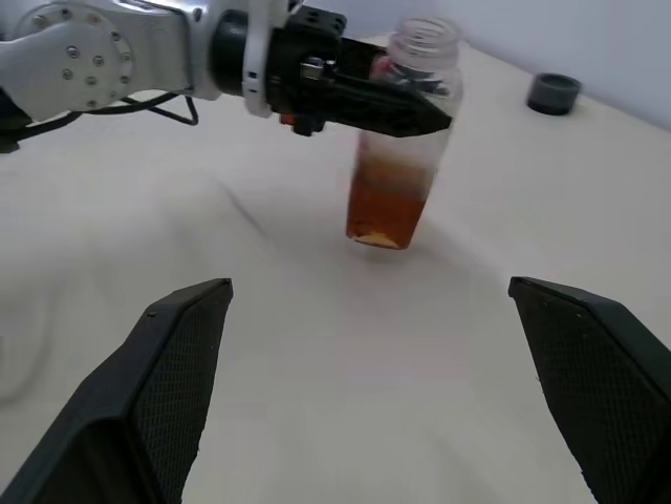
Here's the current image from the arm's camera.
<question>If the bottle at column 396, row 168 tows the cap at column 553, row 93 behind it, which way is the pair heading in the image, right or left?
A) left
B) right</question>
<answer>A</answer>
<question>Suppose the cap at column 553, row 93 and the bottle at column 396, row 168 trade spots. Would the cap at column 553, row 93 then be the one farther left in the image?
A) no
B) yes</question>
<answer>B</answer>
<question>If the cap at column 553, row 93 and the bottle at column 396, row 168 were towed in a line straight toward the camera, would the cap at column 553, row 93 be in front?
A) yes
B) no</question>
<answer>B</answer>
<question>If they were matching objects, which would take up more pixels in this wrist-camera shot, the bottle at column 396, row 168 or the cap at column 553, row 93?
A) the bottle
B) the cap</question>
<answer>A</answer>
